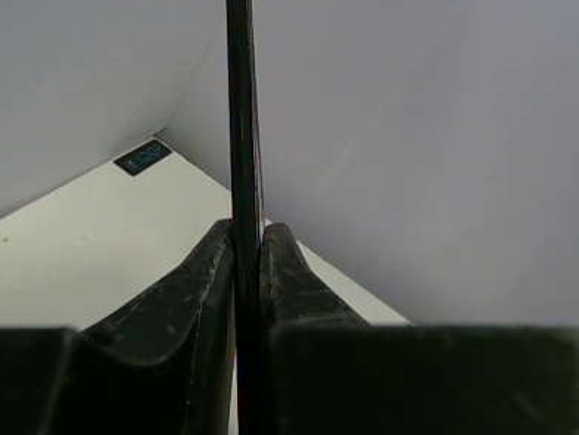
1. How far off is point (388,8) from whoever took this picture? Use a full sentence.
The estimated depth of point (388,8) from the camera is 28.1in.
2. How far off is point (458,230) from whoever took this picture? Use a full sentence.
The estimated depth of point (458,230) from the camera is 31.9in.
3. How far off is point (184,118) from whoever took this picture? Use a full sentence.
The estimated depth of point (184,118) from the camera is 33.9in.
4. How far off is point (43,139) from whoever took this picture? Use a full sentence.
The estimated depth of point (43,139) from the camera is 21.6in.
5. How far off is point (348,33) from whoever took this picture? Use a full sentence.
The estimated depth of point (348,33) from the camera is 29.2in.
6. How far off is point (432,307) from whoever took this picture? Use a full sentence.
The estimated depth of point (432,307) from the camera is 34.2in.
